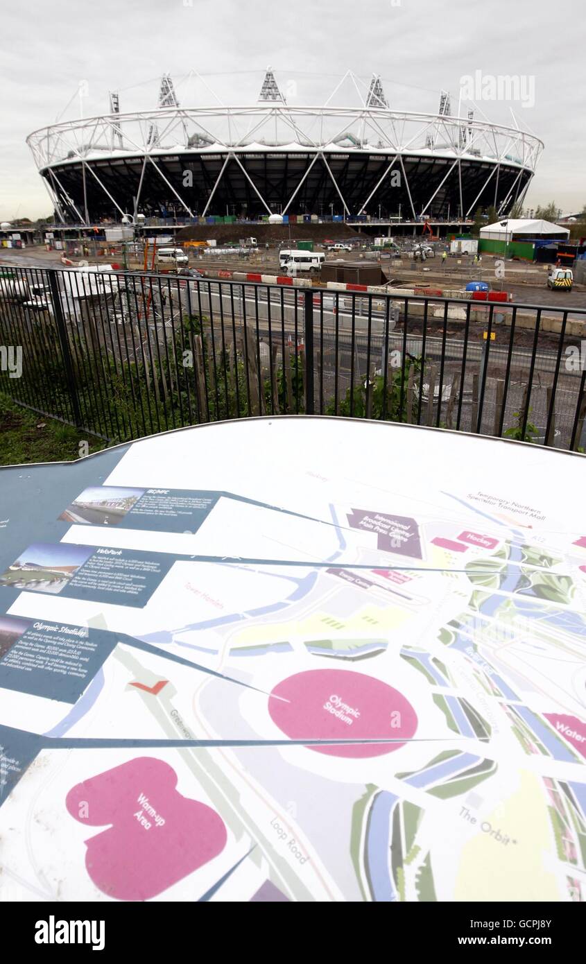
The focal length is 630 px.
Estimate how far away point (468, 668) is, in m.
1.59
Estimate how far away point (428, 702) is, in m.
1.52
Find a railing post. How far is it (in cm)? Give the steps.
Position in the image: (64, 345)
Endpoints: (50, 268), (79, 426)
Apparent size = √((79 - 50)² + (426 - 268)²) = 161 px
Actual size ≈ 120.0 cm
Distance = focal length · actual size / apparent size = 630 · 120.0 / 161 = 469.6 cm
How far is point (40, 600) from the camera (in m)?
1.82
